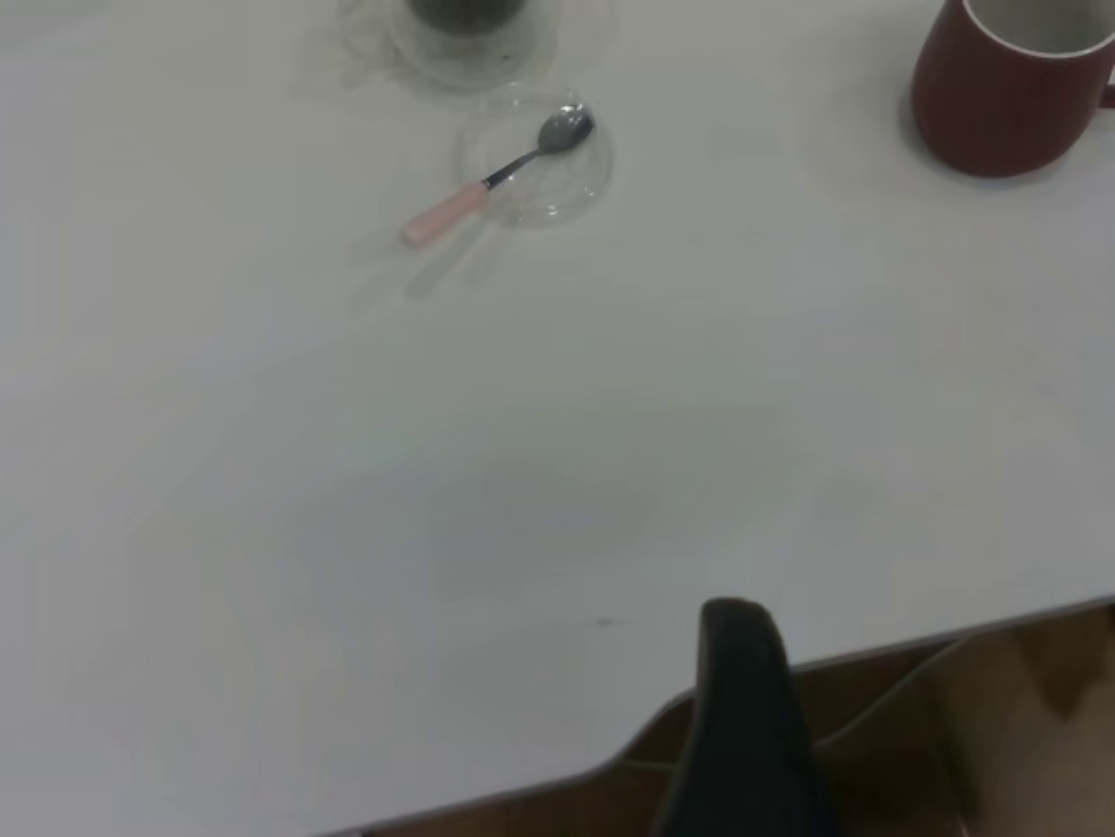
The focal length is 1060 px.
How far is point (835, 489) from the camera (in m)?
0.494
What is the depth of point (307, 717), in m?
0.456
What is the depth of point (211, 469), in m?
0.508
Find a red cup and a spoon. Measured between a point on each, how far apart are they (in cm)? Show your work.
Red cup: at (1013, 74), depth ≈ 50.5 cm
Spoon: at (567, 129), depth ≈ 58.5 cm
Gap in the image plane ≈ 20.9 cm
Depth gap = 58.5 - 50.5 = 8.0 cm
Straight-line distance = √(gap in the image plane² + depth gap²) = √(20.9² + 8.0²) = 22.4 cm
